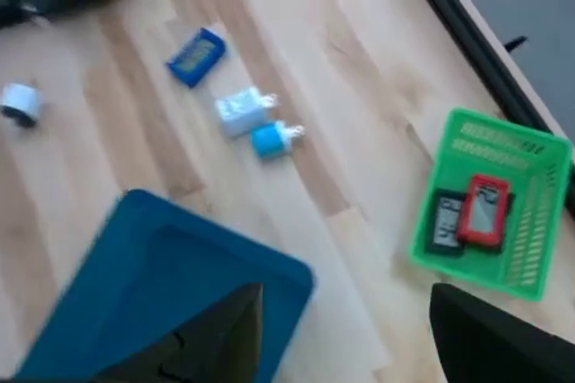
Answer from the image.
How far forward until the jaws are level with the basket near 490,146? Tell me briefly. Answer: Around 30.7 centimeters to go.
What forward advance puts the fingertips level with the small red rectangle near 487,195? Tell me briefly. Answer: I'd say 27.0 centimeters.
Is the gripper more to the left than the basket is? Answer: Yes.
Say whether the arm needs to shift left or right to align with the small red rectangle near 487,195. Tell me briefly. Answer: Right, as far as I can tell.
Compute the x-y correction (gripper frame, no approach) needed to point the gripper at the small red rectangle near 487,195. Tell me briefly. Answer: Shift 15.5 centimeters right and 4.9 centimeters down.
